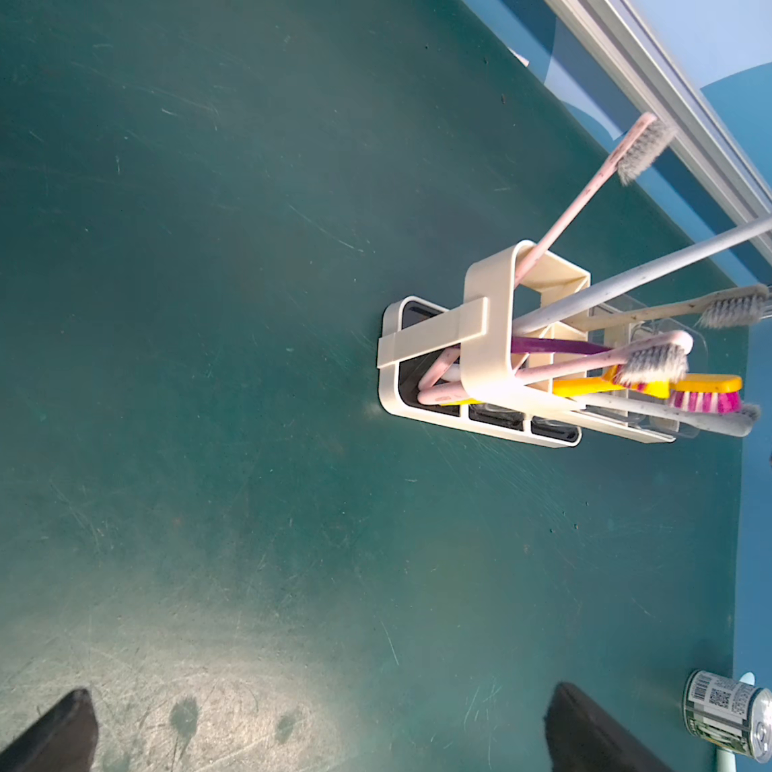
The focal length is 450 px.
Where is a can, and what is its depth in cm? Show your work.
Position in the image: (730, 711)
Edge pixels: (721, 747), (740, 682)
Size in the image = sqrt((740 - 721)^2 + (747 - 682)^2) = 68 px
Actual size: about 7.2 cm
Depth = focal length * actual size / size in the image = 450 * 7.2 / 68 = 47.6 cm
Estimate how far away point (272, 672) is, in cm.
28.3
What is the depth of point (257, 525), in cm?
28.1
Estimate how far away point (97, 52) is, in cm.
24.4
